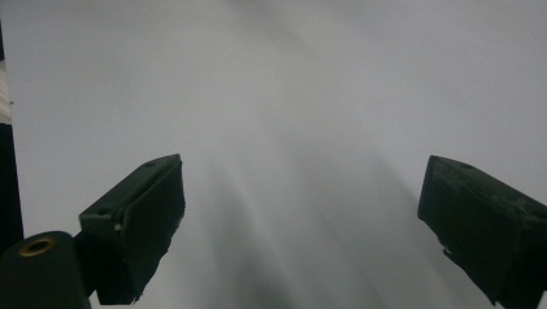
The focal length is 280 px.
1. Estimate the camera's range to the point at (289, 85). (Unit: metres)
about 0.187 m
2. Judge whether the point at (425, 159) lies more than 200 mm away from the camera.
no
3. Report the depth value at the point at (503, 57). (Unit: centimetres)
about 19.7 cm
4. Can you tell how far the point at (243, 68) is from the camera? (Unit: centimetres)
about 19.6 cm
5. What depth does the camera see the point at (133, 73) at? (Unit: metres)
about 0.195 m
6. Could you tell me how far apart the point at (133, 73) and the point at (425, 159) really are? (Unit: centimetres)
about 19.5 cm
